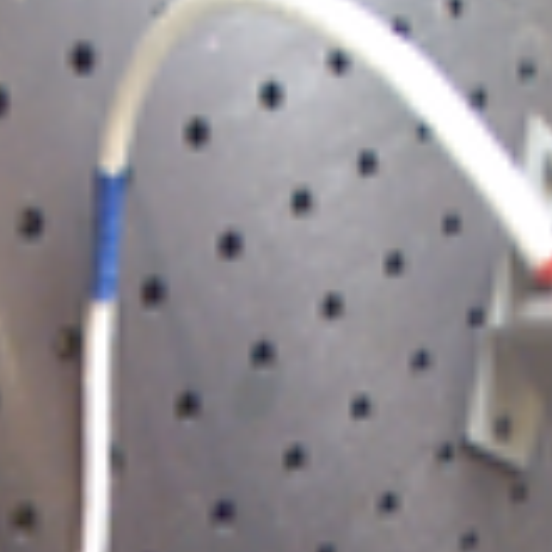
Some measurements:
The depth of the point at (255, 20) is 10 inches.
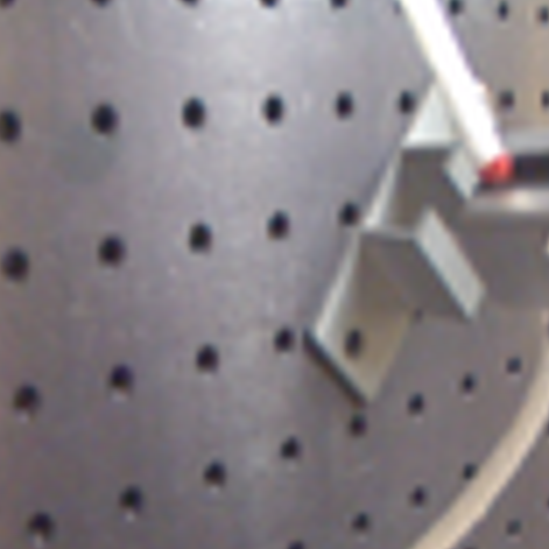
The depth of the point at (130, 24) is 7 inches.
